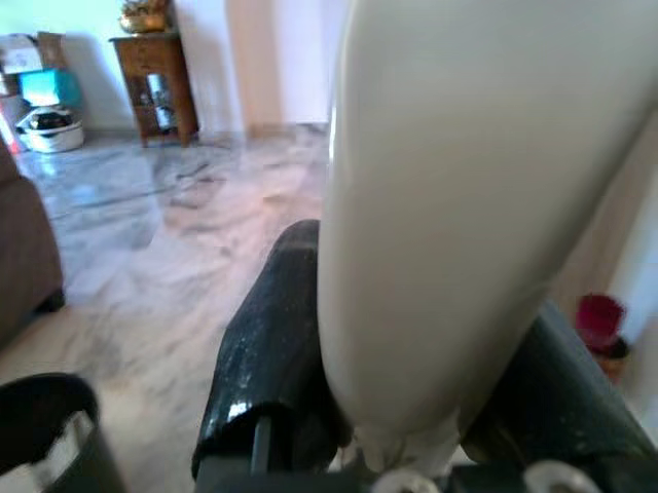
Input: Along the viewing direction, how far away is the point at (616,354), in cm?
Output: 79.2 cm.
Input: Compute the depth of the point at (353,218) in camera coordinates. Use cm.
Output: 6.7 cm.
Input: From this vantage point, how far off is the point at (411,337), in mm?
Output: 75 mm.
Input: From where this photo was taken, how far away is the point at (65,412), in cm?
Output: 80.0 cm.
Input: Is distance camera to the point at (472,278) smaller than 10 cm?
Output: Yes.
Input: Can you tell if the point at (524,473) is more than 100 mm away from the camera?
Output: No.
